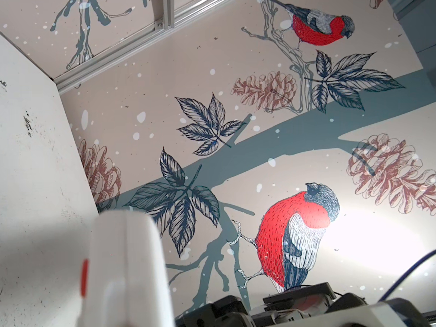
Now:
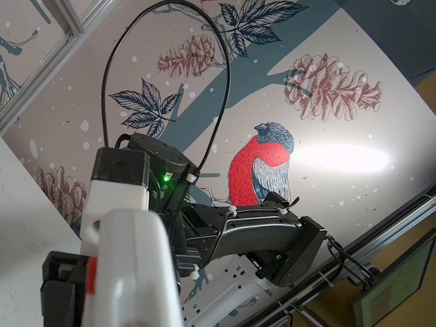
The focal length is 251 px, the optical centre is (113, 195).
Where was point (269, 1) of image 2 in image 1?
[367, 67]
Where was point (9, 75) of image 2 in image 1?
[88, 41]
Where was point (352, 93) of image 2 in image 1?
[416, 188]
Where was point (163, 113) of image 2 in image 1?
[222, 135]
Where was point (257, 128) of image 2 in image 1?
[308, 184]
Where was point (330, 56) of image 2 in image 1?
[408, 144]
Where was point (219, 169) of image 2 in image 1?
[256, 209]
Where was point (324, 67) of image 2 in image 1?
[398, 152]
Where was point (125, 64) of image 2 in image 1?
[202, 73]
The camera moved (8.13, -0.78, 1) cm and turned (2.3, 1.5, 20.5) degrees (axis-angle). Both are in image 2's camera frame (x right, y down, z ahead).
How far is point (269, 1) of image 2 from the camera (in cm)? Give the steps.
In image 1: (367, 67)
Lens distortion: small, but non-square pixels can throw off triangulation
Estimated depth ≈ 69.3 cm
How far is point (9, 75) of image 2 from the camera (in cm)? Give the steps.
In image 1: (88, 41)
Lens distortion: small, but non-square pixels can throw off triangulation
Estimated depth ≈ 78.5 cm
